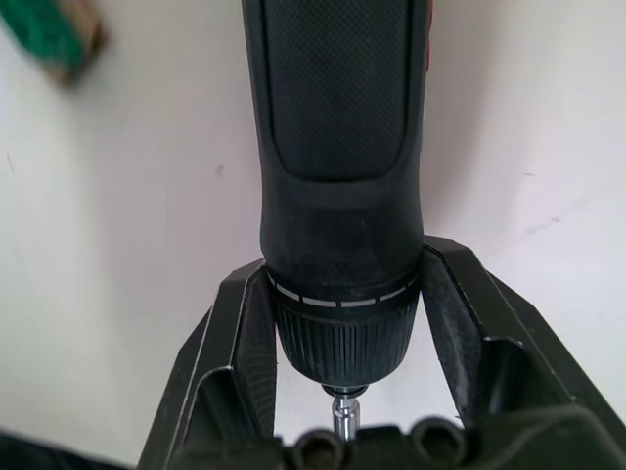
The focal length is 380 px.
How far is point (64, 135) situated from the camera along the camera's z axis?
0.12m

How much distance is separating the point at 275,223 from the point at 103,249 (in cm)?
9.2

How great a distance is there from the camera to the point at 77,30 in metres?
0.10

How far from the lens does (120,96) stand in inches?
4.28

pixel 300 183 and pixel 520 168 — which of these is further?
pixel 520 168

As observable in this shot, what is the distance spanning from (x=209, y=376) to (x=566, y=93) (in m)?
0.10

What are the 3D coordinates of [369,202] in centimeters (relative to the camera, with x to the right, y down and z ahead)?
(1.0, -0.6, 6.9)

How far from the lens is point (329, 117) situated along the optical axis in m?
0.06

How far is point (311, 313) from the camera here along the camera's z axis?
8.2 centimetres

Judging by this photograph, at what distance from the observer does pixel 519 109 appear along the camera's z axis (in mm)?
92

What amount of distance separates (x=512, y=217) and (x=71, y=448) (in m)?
0.26

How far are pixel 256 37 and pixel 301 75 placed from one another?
1.0cm

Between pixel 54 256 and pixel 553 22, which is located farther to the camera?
pixel 54 256

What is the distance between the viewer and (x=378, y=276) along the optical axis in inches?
2.98

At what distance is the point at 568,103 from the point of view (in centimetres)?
8.9

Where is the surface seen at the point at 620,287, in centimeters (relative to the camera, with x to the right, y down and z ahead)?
(8.7, 1.5, 10.7)

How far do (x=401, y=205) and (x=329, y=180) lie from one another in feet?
0.05

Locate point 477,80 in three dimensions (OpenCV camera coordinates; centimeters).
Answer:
(3.9, -3.6, 8.9)

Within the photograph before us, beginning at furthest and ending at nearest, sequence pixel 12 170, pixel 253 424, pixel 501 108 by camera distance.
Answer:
pixel 12 170 → pixel 501 108 → pixel 253 424

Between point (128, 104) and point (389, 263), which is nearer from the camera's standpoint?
point (389, 263)

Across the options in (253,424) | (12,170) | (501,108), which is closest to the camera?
(253,424)

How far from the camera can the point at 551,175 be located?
0.322 feet
